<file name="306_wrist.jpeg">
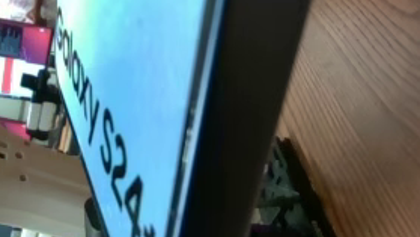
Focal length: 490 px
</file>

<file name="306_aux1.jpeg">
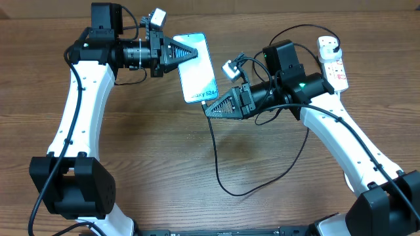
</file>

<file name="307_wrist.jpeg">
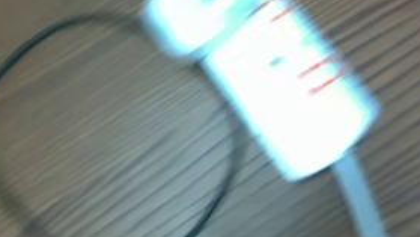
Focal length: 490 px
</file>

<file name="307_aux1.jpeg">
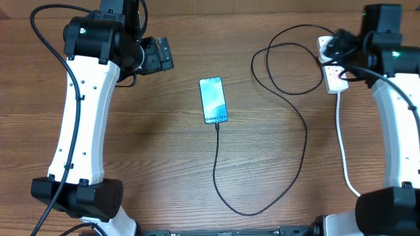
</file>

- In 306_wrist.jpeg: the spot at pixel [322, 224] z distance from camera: 51.8 cm
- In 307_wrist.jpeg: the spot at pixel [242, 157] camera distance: 34.3 cm
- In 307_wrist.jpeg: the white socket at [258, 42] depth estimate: 32.8 cm
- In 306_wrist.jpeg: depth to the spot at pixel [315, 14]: 59.3 cm
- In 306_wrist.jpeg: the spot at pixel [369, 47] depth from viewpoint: 50.1 cm
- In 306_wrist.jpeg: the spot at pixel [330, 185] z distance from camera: 51.9 cm
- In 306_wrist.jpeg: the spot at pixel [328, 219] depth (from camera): 51.0 cm
